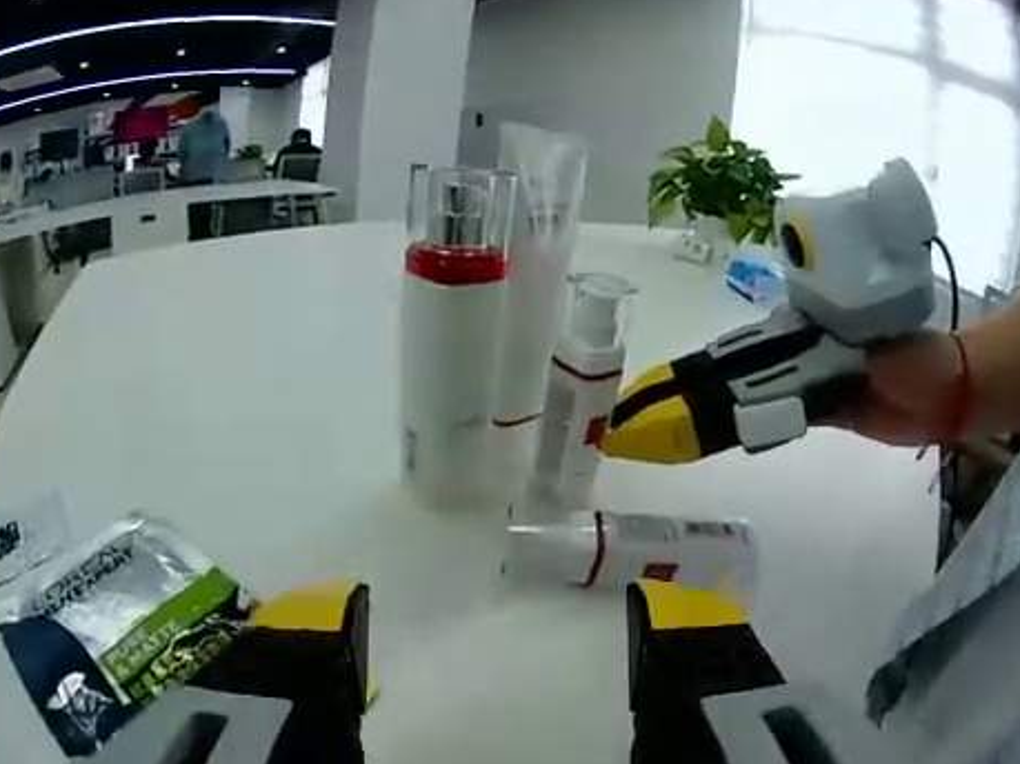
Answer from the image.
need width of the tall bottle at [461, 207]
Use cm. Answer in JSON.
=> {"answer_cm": 4.2}
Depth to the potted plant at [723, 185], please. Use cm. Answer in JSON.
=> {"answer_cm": 97.3}
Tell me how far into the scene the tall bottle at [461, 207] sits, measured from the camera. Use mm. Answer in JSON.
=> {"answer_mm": 183}
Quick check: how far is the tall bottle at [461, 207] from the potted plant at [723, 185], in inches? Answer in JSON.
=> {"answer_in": 41.3}
